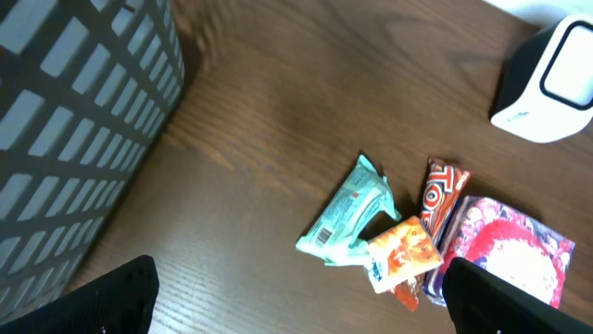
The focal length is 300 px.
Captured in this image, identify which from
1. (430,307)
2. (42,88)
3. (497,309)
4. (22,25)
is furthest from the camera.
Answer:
(430,307)

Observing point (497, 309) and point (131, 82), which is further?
point (131, 82)

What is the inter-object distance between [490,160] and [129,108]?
412 mm

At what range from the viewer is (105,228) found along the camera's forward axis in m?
0.314

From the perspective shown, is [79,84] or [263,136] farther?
[263,136]

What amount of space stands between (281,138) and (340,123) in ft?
0.245

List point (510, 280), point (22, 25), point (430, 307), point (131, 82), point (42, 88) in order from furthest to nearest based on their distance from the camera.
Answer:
point (430, 307) > point (510, 280) > point (131, 82) > point (42, 88) > point (22, 25)

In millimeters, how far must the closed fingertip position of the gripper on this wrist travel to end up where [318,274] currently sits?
262

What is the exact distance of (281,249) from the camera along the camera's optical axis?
0.338 m

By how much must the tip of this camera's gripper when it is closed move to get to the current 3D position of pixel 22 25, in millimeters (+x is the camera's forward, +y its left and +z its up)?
(8, 95, 83)

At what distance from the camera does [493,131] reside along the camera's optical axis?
0.395 meters

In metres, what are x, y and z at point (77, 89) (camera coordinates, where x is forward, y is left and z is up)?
(0.144, 0.107, 0.038)

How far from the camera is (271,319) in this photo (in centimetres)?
32.8

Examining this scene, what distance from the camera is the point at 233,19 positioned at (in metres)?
0.360

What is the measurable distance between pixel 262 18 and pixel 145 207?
0.849 ft

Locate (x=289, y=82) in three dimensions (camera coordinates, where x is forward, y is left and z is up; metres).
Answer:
(0.361, 0.011, 0.102)

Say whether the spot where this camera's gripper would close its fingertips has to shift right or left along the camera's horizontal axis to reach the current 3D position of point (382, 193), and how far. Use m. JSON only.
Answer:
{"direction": "right", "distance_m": 0.089}

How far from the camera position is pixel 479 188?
0.383 metres

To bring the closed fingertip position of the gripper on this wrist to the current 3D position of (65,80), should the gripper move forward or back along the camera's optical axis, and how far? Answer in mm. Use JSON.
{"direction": "forward", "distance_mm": 39}

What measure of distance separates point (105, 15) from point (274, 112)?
22.5 cm

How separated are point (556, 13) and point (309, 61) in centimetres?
33.9

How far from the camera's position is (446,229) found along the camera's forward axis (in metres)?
0.341

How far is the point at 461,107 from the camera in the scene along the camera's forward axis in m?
0.392

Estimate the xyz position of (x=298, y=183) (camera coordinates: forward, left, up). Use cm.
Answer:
(34.9, 0.0, -1.8)

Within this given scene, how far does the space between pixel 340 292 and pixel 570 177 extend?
1.157ft

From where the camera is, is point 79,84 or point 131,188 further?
point 131,188

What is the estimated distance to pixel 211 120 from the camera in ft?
1.124
